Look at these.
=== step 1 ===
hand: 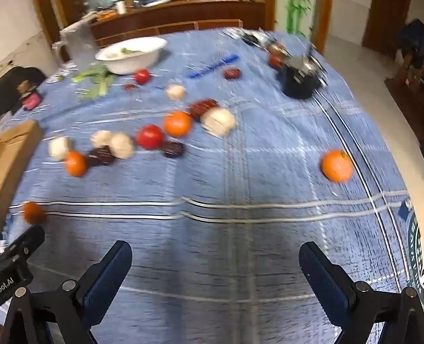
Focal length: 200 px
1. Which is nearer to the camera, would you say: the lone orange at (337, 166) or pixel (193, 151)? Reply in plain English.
It's the lone orange at (337, 166).
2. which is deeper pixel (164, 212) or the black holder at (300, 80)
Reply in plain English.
That would be the black holder at (300, 80).
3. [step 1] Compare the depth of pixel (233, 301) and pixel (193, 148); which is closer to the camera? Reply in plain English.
Pretty sure it's pixel (233, 301).
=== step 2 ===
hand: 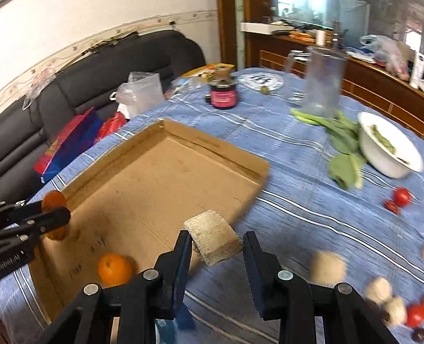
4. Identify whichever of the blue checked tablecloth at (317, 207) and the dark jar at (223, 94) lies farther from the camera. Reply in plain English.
My answer is the dark jar.
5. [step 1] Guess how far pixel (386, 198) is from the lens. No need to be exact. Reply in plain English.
I'd estimate 16 centimeters.
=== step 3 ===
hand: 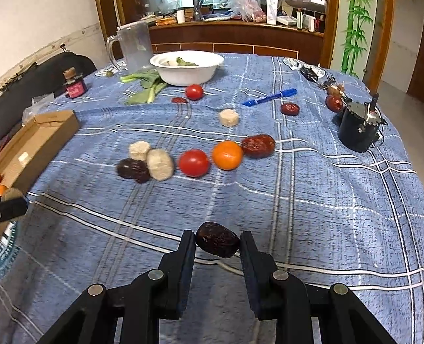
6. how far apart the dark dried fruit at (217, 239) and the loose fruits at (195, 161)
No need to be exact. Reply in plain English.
Roughly 11 centimeters.
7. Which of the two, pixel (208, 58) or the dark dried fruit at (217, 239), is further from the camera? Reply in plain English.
The more distant is pixel (208, 58).
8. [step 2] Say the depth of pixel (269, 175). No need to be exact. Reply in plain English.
Pixel (269, 175) sits about 27 centimeters away.
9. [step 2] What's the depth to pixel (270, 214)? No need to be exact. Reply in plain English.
23 centimeters from the camera.
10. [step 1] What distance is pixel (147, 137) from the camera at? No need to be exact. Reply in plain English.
I'd say 22 centimeters.
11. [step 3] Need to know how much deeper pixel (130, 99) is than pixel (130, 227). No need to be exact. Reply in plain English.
It's 19 centimeters farther away.
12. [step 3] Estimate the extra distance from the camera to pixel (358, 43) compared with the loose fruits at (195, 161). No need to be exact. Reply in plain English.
Pixel (358, 43) sits 42 centimeters further back.
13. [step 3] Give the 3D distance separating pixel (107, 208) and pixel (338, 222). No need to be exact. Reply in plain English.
It comes to 24 centimeters.
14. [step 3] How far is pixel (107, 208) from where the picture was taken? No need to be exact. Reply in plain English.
Approximately 20 centimeters.
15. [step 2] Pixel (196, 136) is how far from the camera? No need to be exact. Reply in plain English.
That's 29 centimeters.
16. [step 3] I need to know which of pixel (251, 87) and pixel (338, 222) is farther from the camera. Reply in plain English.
The more distant is pixel (251, 87).
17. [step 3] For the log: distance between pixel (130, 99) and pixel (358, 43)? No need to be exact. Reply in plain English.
About 102 centimeters, straight-line.
